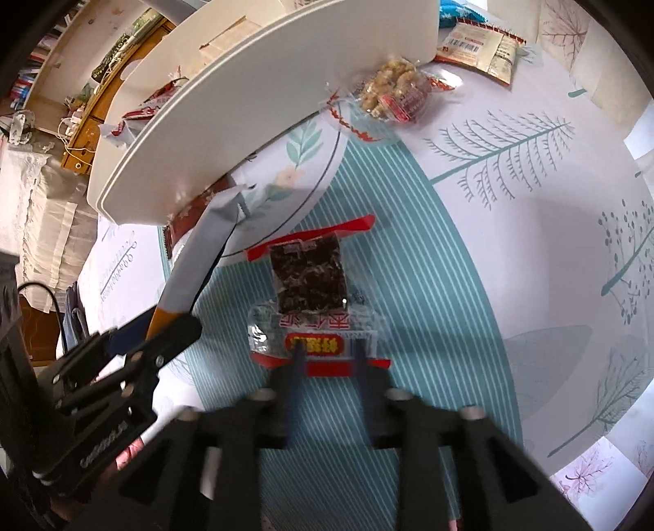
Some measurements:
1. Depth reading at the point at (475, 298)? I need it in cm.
11.9 centimetres
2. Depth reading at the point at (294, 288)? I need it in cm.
10.9 centimetres
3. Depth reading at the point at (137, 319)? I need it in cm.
13.7 centimetres
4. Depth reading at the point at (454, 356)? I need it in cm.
12.1 centimetres
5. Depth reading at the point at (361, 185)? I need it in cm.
14.3 centimetres
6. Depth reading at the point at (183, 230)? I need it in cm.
17.4 centimetres
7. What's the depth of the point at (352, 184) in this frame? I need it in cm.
14.5 centimetres
